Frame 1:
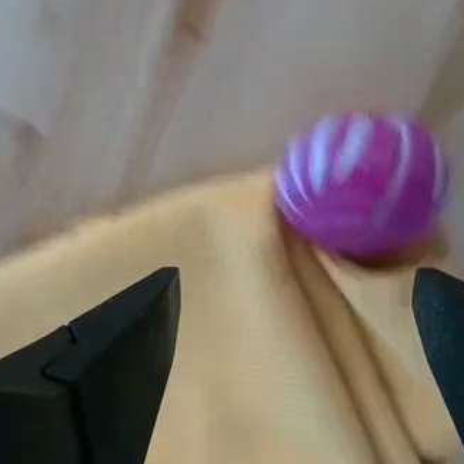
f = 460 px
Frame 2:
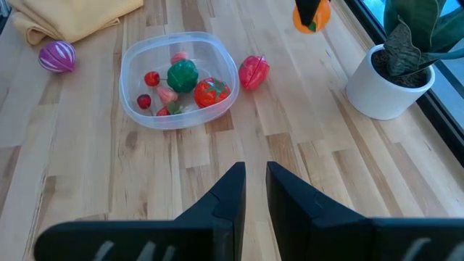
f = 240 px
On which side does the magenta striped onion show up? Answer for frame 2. left
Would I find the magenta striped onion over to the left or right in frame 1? right
